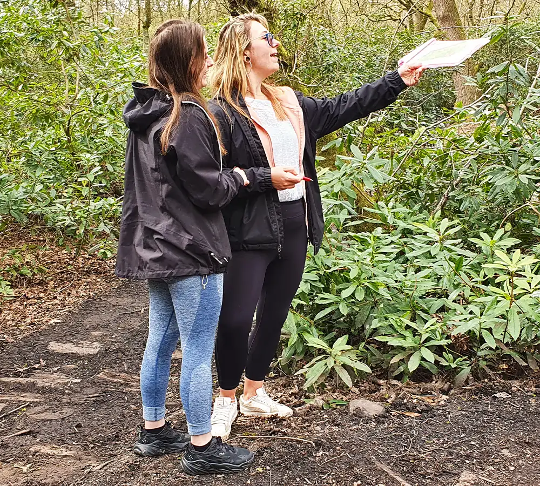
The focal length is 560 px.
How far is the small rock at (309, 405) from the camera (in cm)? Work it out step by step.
Opposite edges: (294, 410), (324, 400)
Physical span ≈ 16.8 cm
Span in the image = √((324 - 294)² + (410 - 400)²) = 32 px
Depth = focal length · physical span / span in the image = 560 · 16.8 / 32 = 294.0 cm
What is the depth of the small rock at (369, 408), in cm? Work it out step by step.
Opposite edges: (348, 404), (385, 412)
Physical span ≈ 19.4 cm
Span in the image = √((385 - 348)² + (412 - 404)²) = 38 px
Depth = focal length · physical span / span in the image = 560 · 19.4 / 38 = 285.9 cm
